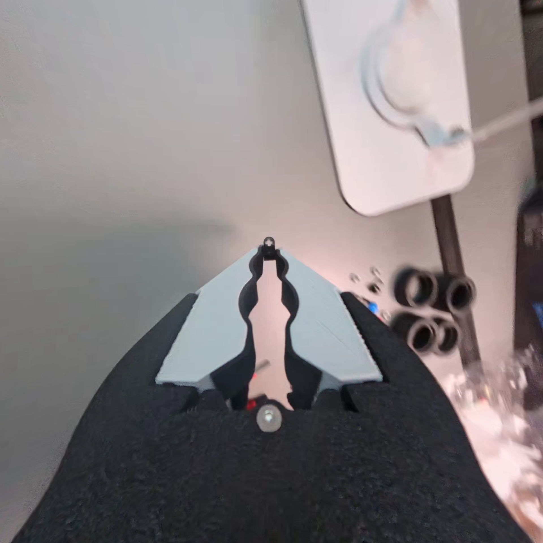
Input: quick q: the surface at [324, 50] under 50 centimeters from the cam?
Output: Yes.
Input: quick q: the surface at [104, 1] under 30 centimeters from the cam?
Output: Yes.
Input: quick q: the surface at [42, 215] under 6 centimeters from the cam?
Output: No.
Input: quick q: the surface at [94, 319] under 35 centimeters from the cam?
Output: Yes.
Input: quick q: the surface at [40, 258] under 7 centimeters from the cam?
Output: No.
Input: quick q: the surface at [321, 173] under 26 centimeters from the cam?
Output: Yes.
